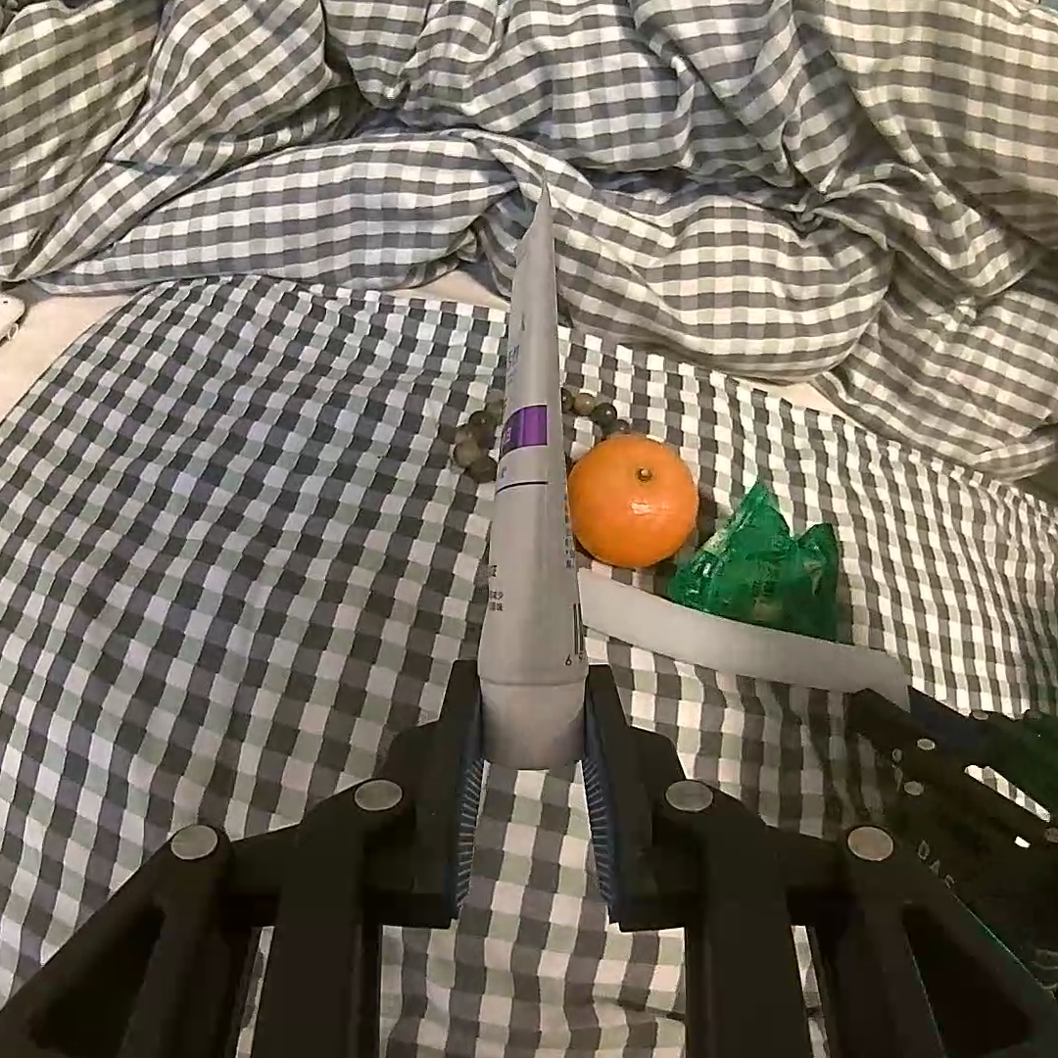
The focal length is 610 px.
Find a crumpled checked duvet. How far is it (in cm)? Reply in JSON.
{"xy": [553, 105], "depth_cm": 27.4}
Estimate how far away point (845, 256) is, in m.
0.292
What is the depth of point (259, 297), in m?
0.301
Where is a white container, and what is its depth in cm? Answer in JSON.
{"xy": [739, 639], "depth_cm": 22.6}
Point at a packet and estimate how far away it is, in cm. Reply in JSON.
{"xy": [763, 570], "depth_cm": 23.1}
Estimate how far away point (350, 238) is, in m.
0.305
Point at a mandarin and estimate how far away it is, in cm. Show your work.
Position in the image: (633, 502)
Opposite edges: (630, 433), (638, 569)
Size in pixels = √((638 - 630)² + (569 - 433)²) = 136 px
Physical size ≈ 5.6 cm
Distance = focal length · physical size / size in pixels = 610 · 5.6 / 136 = 25.1 cm
